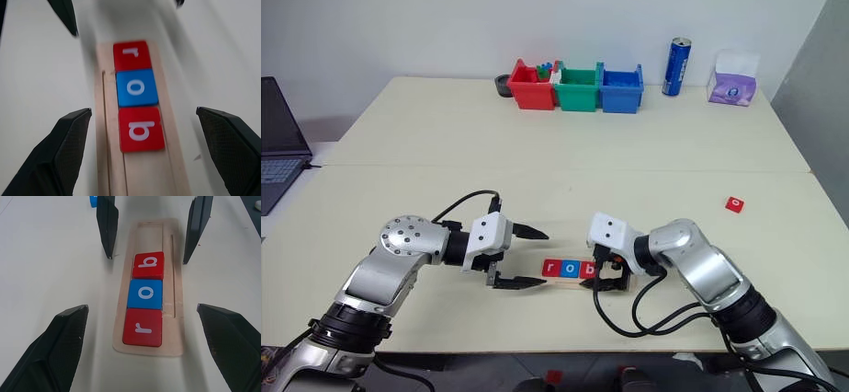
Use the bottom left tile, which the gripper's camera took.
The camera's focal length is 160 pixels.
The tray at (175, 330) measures five centimetres across.
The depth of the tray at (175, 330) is twelve centimetres.
